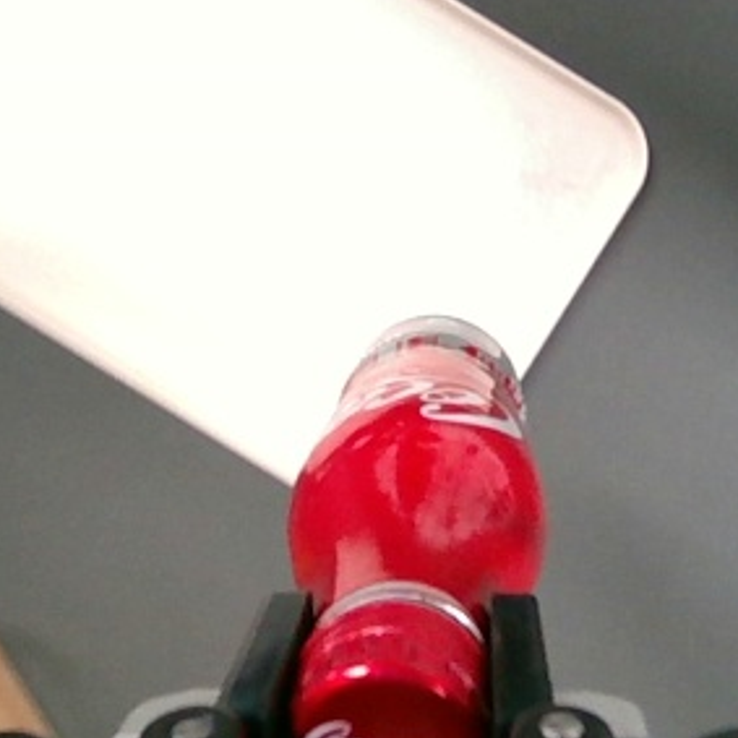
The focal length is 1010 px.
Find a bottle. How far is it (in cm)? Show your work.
Position in the image: (418, 494)
Edge pixels: (298, 582), (533, 582)
Apparent size = 533 - 298 = 235 px
True size: about 3.9 cm
Depth = focal length * true size / apparent size = 1010 * 3.9 / 235 = 16.8 cm
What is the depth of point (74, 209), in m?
0.552
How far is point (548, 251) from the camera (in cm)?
55.1
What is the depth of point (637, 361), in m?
0.554
